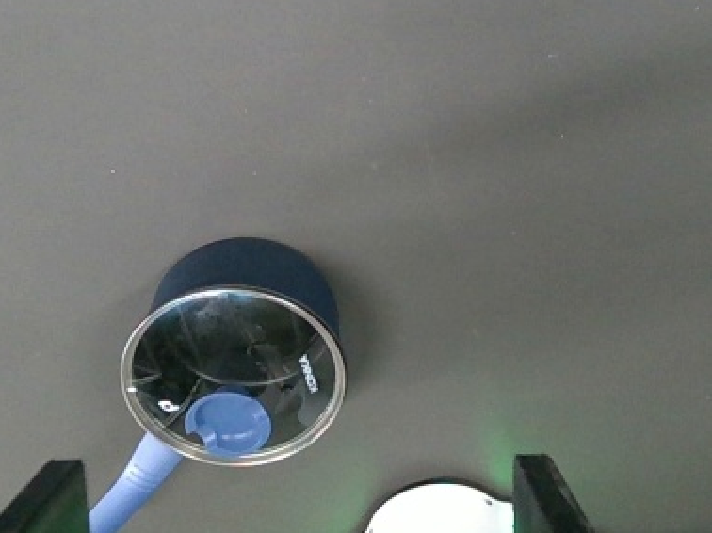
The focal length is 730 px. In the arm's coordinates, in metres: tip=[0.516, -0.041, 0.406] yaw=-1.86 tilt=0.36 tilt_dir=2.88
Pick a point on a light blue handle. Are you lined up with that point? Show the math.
Light blue handle: pixel (151, 460)
Where the gripper would land: (326, 69)
Error right in the image ≈ -0.135 m
Error up in the image ≈ -0.259 m
Image right, in the arm's axes = (cos(yaw), sin(yaw)) = (cos(-1.86), sin(-1.86)) = (-0.285, -0.958)
Image up, in the arm's axes = (-sin(yaw), cos(yaw)) = (0.958, -0.285)
Move = error right × image right + error up × image up = -0.135 × (-0.285, -0.958) + (-0.259) × (0.958, -0.285) = (-0.210, 0.203) m
Target = tip + move = (0.516, -0.041) + (-0.210, 0.203) = (0.306, 0.162) m
Length of the move = √((-0.210)² + 0.203²) = 0.292 m
Lined up (within 0.02 m)? 0.292 ≥ 0.02, so no
